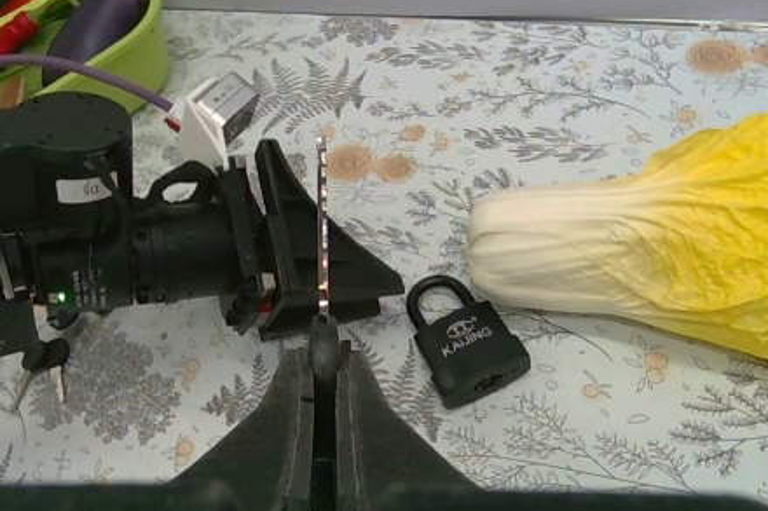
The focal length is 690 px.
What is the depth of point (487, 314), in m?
0.416
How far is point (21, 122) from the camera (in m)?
0.310
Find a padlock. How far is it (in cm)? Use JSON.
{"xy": [468, 347], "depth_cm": 40.4}
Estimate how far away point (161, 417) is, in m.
0.459
